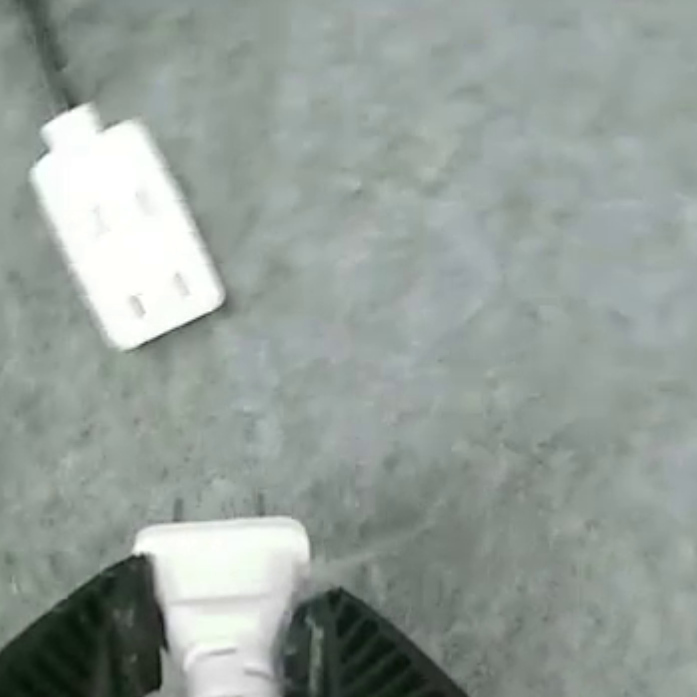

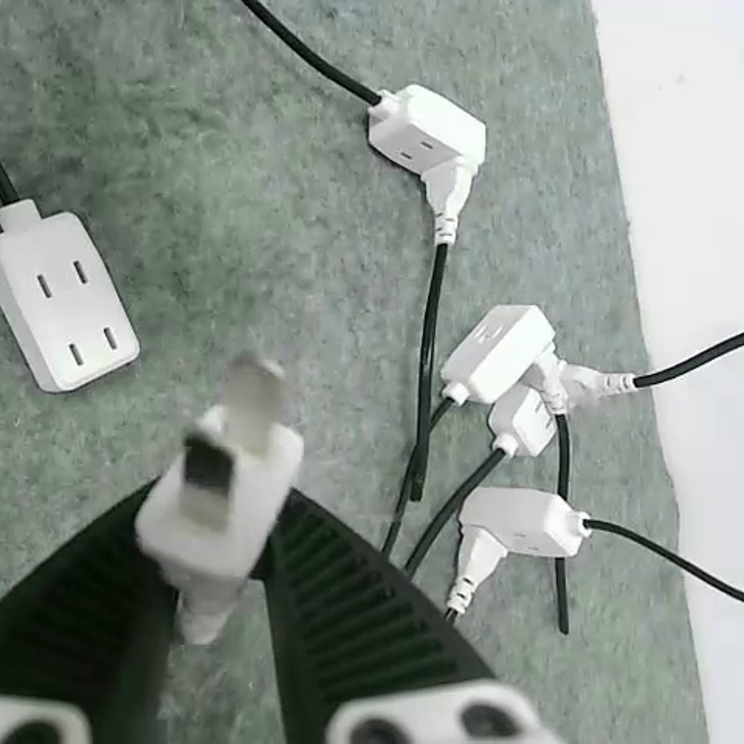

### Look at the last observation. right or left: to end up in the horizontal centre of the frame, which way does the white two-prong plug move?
Right.

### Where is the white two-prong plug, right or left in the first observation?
Left.

